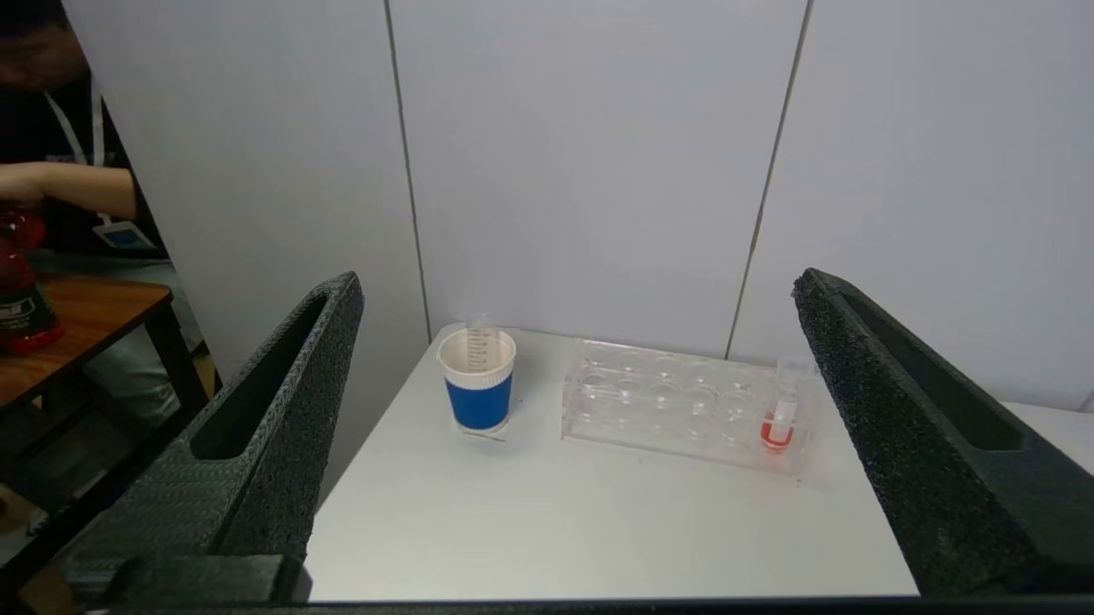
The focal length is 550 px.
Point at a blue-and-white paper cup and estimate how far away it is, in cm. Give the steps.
Position in the image: (480, 389)
Edges: (446, 379), (511, 382)
Apparent size = √((511 - 446)² + (382 - 379)²) = 65 px
True size ≈ 6.7 cm
Depth = focal length × true size / apparent size = 550 × 6.7 / 65 = 56.7 cm
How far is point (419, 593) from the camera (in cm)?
44.9
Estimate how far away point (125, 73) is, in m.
0.69
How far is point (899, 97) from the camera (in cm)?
50.0
